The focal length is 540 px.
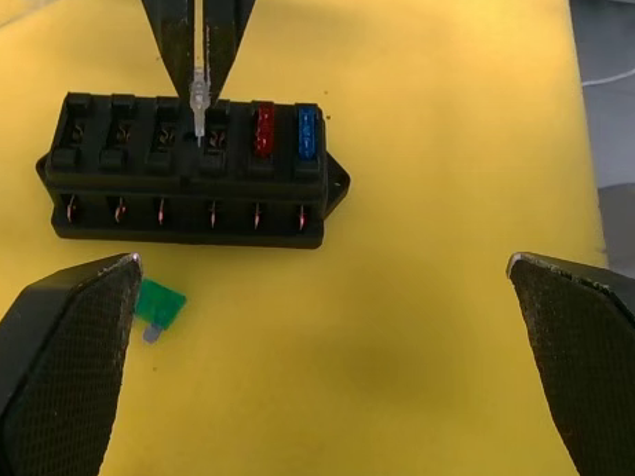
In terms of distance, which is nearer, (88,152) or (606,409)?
(606,409)

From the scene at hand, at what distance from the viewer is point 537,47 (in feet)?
0.845

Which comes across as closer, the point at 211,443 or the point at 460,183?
the point at 211,443

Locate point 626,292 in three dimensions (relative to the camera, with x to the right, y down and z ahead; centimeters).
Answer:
(4.3, 0.8, 7.8)

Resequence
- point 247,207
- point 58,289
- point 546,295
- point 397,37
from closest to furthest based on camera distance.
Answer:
1. point 58,289
2. point 546,295
3. point 247,207
4. point 397,37

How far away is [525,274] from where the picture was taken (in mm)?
102

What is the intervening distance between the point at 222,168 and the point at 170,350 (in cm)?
6.0

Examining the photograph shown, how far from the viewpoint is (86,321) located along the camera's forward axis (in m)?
0.073

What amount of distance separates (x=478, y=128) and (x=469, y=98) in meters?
0.017

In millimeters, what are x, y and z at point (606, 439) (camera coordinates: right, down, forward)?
(39, 28, 77)

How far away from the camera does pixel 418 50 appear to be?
24.8 centimetres

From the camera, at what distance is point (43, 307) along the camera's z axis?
0.224 feet

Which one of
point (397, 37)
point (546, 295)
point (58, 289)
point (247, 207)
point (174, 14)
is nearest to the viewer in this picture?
point (58, 289)

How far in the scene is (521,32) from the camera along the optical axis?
0.860ft

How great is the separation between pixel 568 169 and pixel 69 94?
7.46 inches

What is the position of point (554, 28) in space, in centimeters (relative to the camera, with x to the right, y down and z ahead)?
(11.3, -10.1, 26.6)

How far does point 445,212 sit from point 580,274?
4.68 inches

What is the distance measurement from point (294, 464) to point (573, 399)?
9.4 centimetres

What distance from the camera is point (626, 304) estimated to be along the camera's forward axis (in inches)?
2.97

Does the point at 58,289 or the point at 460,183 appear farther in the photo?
the point at 460,183

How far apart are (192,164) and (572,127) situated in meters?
0.162

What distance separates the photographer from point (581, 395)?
0.274ft

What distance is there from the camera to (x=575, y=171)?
0.222 metres
